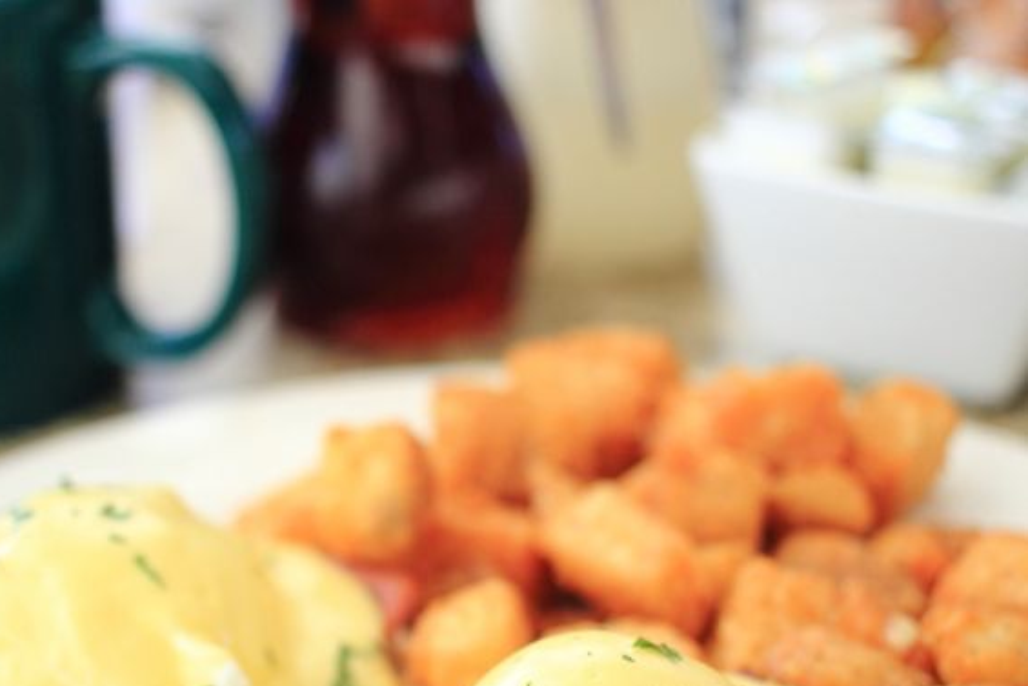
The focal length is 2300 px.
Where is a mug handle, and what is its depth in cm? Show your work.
Position in the image: (242, 179)
Opposite edges: (177, 48), (188, 353)
Apparent span = √((188 − 177)² + (353 − 48)²) = 305 px
True span ≈ 7.0 cm
Distance from the camera = focal length × true span ÷ apparent span = 2300 × 7.0 ÷ 305 = 52.8 cm
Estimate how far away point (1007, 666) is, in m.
0.408
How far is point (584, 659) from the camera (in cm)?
37.2
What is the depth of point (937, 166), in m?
0.542
